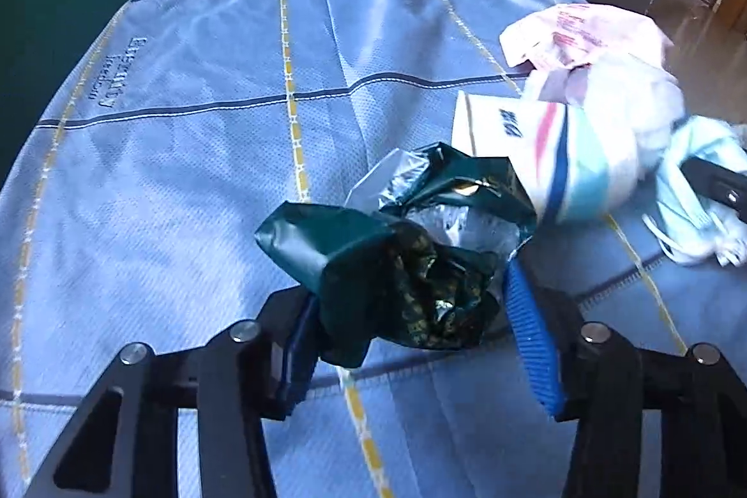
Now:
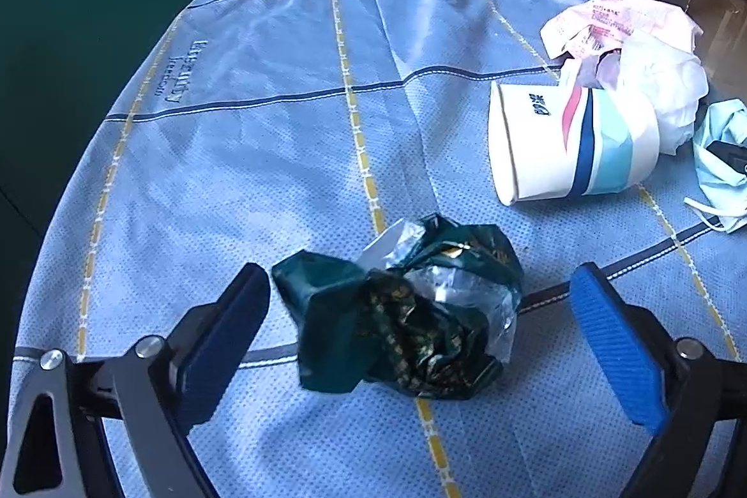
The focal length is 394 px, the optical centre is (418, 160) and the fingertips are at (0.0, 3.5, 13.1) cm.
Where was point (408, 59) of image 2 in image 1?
[356, 64]
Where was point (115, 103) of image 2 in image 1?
[48, 107]
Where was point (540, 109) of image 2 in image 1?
[512, 129]
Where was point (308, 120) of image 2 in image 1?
[245, 132]
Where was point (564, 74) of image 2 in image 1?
[528, 87]
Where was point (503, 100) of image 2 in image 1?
[471, 118]
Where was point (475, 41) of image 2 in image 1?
[429, 46]
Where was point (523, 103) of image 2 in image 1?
[493, 121]
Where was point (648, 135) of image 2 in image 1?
[627, 162]
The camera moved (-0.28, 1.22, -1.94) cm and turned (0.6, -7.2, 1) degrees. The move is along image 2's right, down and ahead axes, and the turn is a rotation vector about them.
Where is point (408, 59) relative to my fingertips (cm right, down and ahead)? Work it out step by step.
Match in image 1: (356, 64)
Lens distortion: small
Without the rotation = (356, 64) rotated by (-0.6, 7.2, -1) degrees = (405, 70)
Parallax in y = 70 - 59 = 11 px
Pixels from centre = 70 - 160 = -90 px
Depth = (focal length * move down - pixels from centre * move ahead) / parallax = (394 * 1.22 - (-90) * (-1.94)) / 11 = (480.68 - 174.6) / 11 = 306.08 / 11 = 27.8 cm
Right of the camera: about -0.7 cm
Down from the camera: about -7.3 cm
Offset = (right, down, depth) - fingertips = (-0.7, -7.3, 27.8) - (0.0, 3.5, 13.1) = (-0.7, -10.8, 14.7) cm
Between the fingers? no
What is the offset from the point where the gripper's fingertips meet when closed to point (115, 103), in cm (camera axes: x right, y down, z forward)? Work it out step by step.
Match in image 1: (48, 107)
Lens distortion: large, but it mostly cancels out here
Without the rotation = (48, 107) rotated by (-0.6, 7.2, -1) degrees = (131, 122)
Parallax in y = 122 - 103 = 19 px
Pixels from centre = 122 - 160 = -38 px
Depth = (focal length * move down - pixels from centre * move ahead) / parallax = (394 * 1.22 - (-38) * (-1.94)) / 19 = (480.68 - 73.72) / 19 = 406.96 / 19 = 21.4 cm
Right of the camera: about -21.3 cm
Down from the camera: about -4.0 cm
Offset = (right, down, depth) - fingertips = (-21.3, -4.0, 21.4) - (0.0, 3.5, 13.1) = (-21.3, -7.5, 8.3) cm
Between the fingers? no
